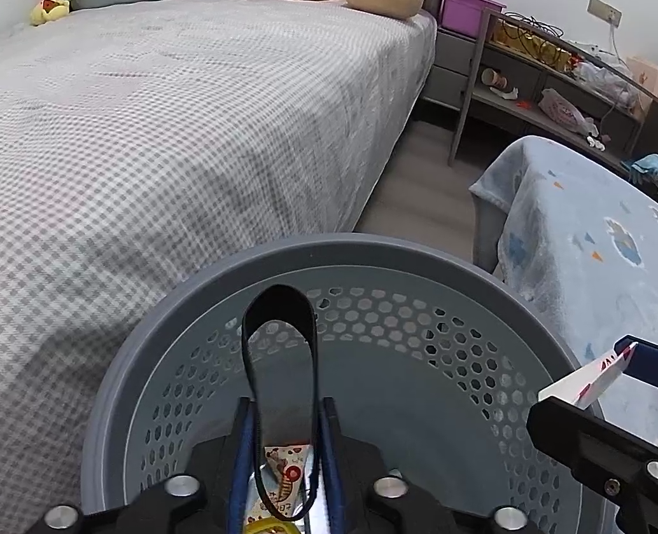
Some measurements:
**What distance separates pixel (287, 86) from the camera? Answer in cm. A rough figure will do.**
Approximately 35 centimetres.

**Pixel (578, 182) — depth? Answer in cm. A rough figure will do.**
Approximately 46 centimetres.

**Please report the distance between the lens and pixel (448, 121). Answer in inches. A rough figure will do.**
Approximately 62 inches.

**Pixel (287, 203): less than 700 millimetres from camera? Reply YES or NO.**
YES.

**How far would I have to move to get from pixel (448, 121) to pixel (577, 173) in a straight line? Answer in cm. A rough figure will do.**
Approximately 120 centimetres.

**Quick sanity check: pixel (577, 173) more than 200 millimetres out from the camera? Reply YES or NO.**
YES.

